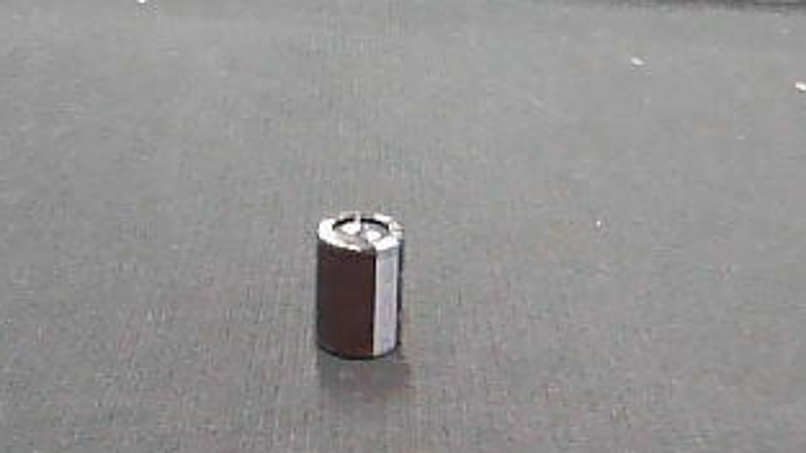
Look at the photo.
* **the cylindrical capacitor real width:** 28 mm
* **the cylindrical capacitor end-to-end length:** 48 mm
